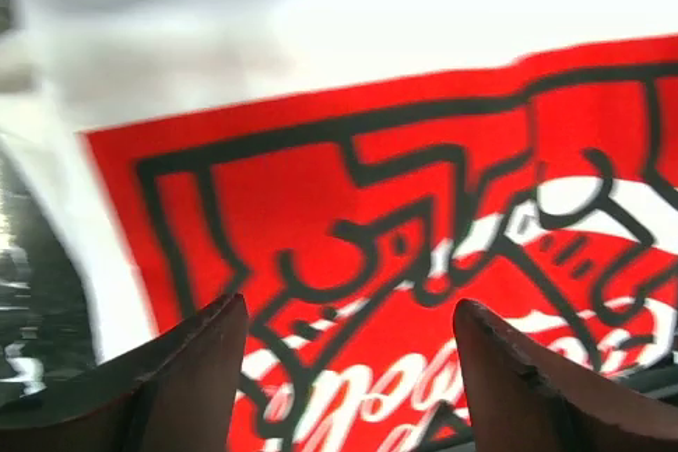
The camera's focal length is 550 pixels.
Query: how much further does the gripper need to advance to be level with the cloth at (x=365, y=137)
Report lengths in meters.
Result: approx. 0.066 meters
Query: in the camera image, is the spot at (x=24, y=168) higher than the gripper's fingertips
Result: yes
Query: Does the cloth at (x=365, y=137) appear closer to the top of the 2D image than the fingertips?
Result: yes
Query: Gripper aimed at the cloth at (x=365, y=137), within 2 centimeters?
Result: yes
